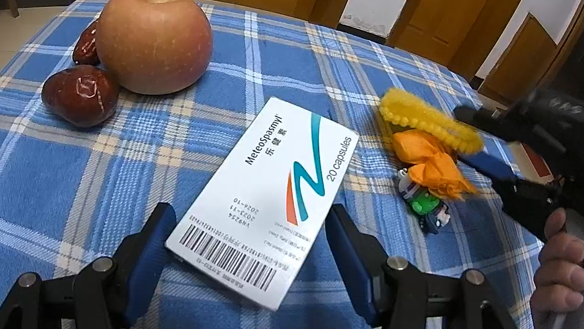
Depth reading at the blue plaid tablecloth located at (27, 190)?
0.111 m

what's the real distance the apple located at (153, 42) to the white medicine box located at (271, 198)
0.100 m

0.089 m: is the white medicine box located at (271, 198) wider than that? Return a boolean.
false

